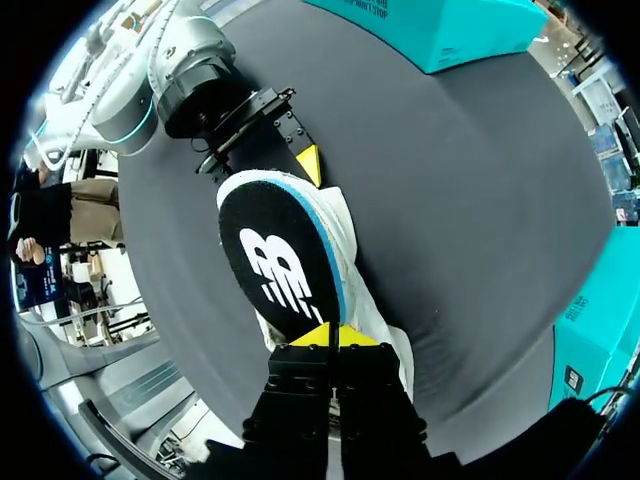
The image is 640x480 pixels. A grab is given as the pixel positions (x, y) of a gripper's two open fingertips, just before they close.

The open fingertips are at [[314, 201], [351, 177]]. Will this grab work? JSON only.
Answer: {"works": false, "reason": "slips"}

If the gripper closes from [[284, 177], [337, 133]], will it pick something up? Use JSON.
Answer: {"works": true}

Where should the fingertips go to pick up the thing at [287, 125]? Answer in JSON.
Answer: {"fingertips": [[291, 165], [328, 142]]}

